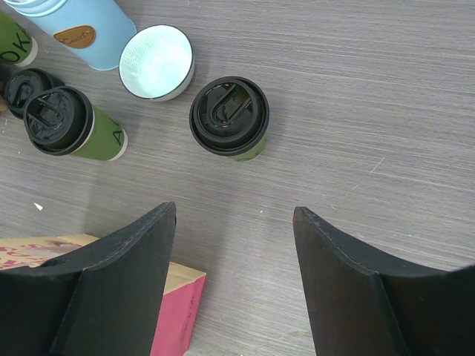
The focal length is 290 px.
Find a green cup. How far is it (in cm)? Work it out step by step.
Position in the image: (63, 124)
Edges: (73, 155), (79, 91)
Size in pixels = √((79 − 73)² + (155 − 91)²) = 64 px
Actual size ≈ 7.9 cm
Depth = focal length × actual size / size in pixels = 290 × 7.9 / 64 = 35.8 cm
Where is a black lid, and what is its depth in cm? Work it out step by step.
Position in the image: (230, 110)
Edges: (190, 116), (268, 116)
Size in pixels = 268 − 190 = 78 px
Actual size ≈ 8.6 cm
Depth = focal length × actual size / size in pixels = 290 × 8.6 / 78 = 32.0 cm
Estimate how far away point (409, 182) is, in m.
0.373
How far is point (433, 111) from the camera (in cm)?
38.0
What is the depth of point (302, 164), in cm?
40.3
